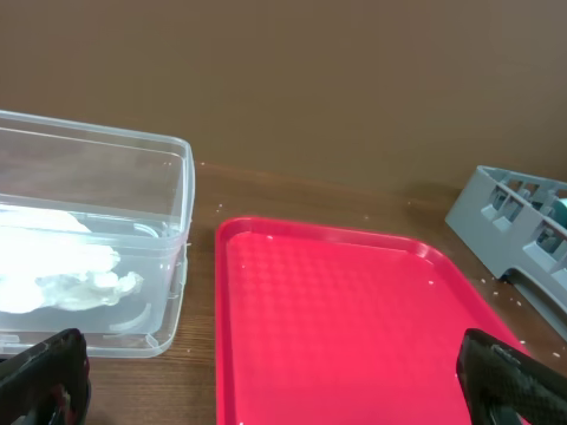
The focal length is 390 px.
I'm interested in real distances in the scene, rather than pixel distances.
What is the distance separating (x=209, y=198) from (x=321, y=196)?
0.602 feet

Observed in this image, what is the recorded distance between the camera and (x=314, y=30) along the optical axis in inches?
20.98

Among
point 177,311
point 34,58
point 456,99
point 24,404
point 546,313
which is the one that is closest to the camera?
point 24,404

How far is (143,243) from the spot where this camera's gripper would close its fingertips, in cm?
16.3

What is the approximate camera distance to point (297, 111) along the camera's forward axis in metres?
0.589

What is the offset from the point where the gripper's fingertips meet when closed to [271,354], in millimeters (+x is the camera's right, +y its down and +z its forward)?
(-7, 82, 216)

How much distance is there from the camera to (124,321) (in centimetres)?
29.6

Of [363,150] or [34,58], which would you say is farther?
[363,150]

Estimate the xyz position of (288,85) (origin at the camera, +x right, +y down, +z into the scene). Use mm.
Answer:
(8, -188, 567)

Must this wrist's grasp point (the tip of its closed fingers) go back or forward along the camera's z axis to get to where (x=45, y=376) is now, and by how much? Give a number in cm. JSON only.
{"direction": "back", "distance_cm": 1.8}

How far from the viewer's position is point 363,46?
21.78 inches

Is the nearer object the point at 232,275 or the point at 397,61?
the point at 232,275

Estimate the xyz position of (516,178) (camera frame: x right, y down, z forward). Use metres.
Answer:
(0.378, -0.055, 0.624)

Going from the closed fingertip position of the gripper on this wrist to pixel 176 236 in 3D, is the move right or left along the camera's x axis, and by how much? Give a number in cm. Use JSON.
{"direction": "left", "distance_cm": 6.5}

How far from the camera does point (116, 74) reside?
1.725 ft

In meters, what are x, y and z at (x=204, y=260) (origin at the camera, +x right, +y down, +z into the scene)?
(-0.082, 0.050, 0.396)

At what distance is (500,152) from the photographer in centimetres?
67.8

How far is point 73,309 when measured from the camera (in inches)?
10.69

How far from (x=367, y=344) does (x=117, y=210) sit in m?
0.295

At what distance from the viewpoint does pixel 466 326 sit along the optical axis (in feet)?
1.326

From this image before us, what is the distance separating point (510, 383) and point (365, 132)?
57.6 centimetres

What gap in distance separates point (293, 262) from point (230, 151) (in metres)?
0.252

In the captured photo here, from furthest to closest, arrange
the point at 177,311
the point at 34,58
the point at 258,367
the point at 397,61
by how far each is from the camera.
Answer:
the point at 397,61 > the point at 34,58 > the point at 177,311 > the point at 258,367

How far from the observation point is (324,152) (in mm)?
630

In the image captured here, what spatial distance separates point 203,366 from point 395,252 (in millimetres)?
305

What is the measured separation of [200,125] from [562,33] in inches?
22.28
